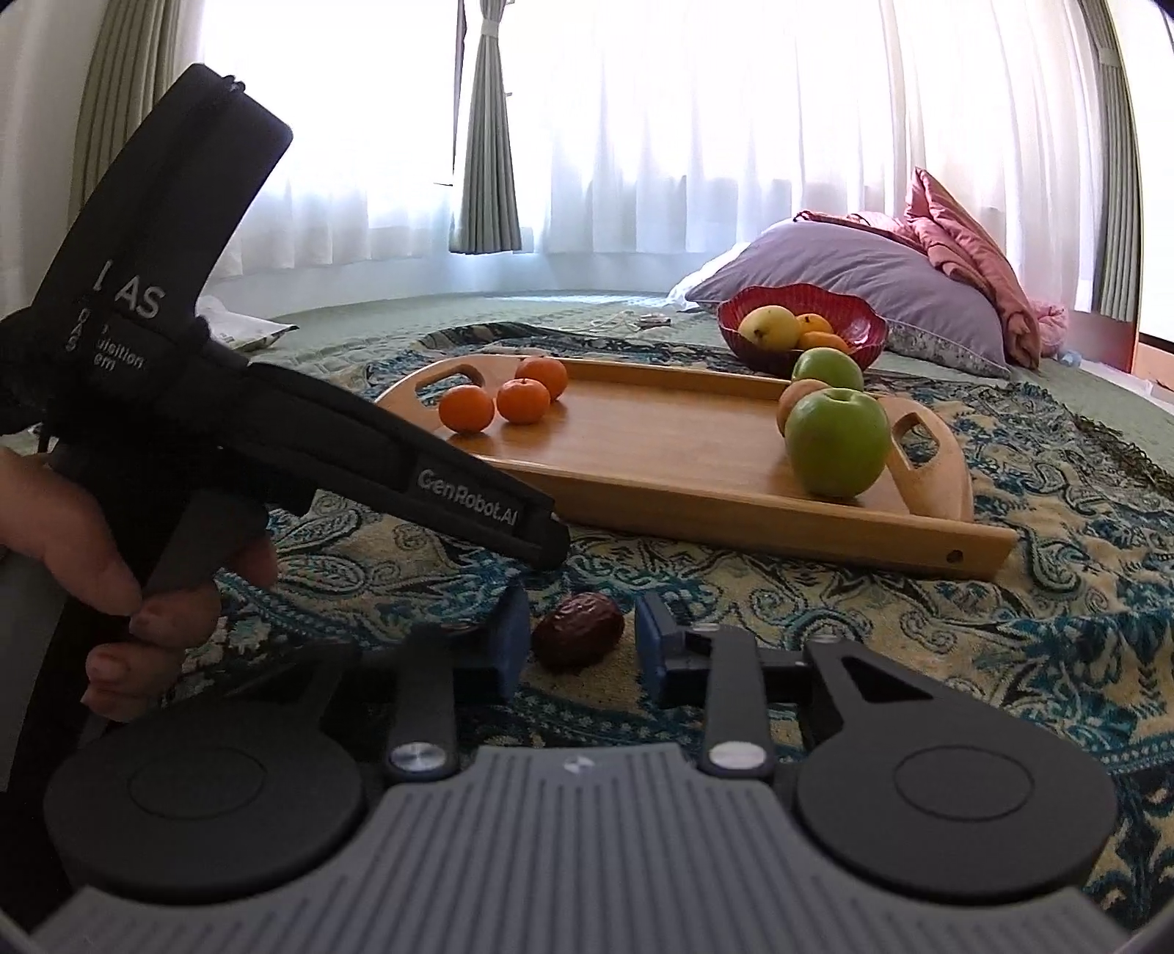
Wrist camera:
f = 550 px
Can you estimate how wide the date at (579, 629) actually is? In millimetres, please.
27 mm
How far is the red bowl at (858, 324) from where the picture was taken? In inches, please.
24.2 in
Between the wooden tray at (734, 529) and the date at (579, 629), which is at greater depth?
The wooden tray
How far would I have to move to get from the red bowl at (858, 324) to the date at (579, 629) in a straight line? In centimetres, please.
62.6 cm
